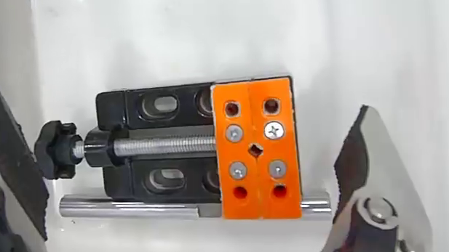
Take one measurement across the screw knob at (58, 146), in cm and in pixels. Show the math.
True size ≈ 3.2 cm
Opposite edges: (57, 120), (60, 178)
Size in the image = sqrt((60 - 57)^2 + (178 - 120)^2) = 58 px
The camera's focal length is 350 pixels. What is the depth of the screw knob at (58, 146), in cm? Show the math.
Distance from the camera = focal length * true size / size in the image = 350 * 3.2 / 58 = 19.3 cm
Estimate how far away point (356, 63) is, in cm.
17.3
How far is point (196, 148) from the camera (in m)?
0.17
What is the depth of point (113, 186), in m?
0.19
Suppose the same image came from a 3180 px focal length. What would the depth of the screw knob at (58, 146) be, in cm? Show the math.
Distance from the camera = focal length * true size / size in the image = 3180 * 3.2 / 58 = 175.4 cm
